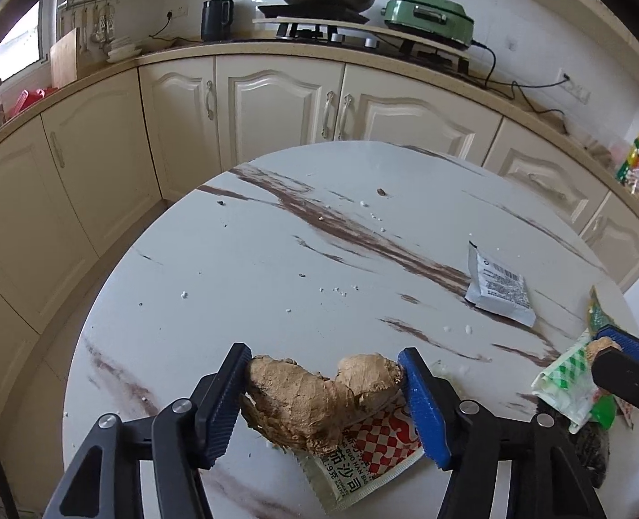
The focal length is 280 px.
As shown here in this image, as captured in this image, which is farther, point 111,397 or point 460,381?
point 460,381

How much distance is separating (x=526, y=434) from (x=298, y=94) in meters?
0.804

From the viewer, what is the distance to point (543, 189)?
589mm

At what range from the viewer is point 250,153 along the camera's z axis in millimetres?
874

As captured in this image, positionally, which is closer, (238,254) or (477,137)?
(238,254)

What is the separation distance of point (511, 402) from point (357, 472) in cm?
9.6

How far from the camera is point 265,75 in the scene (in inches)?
26.66

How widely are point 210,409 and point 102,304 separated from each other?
0.403 feet

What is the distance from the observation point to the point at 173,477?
0.046m

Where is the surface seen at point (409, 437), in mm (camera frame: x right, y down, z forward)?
(41, 80, 111)

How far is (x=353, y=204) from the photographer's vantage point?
0.235 meters

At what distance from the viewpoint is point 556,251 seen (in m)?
0.239

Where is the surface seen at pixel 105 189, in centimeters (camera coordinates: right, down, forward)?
(-79.3, -27.7, 86.1)

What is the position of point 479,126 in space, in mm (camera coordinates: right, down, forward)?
(375, -323, 573)

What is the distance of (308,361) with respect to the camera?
13.6 cm

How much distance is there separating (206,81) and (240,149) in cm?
25.7

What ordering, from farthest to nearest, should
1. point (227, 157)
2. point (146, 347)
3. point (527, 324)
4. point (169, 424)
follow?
point (227, 157)
point (527, 324)
point (146, 347)
point (169, 424)

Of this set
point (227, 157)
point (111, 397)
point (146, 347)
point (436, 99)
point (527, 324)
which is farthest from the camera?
point (227, 157)

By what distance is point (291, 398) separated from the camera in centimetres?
9.2

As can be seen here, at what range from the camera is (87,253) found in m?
0.867

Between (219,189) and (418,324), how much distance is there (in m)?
0.185

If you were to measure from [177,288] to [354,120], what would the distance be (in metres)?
0.671
